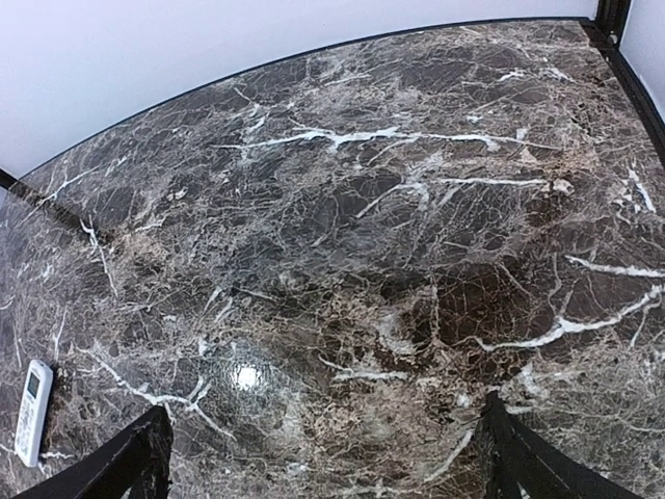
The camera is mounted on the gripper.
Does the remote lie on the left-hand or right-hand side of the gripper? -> left
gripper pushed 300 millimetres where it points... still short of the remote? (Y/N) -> N
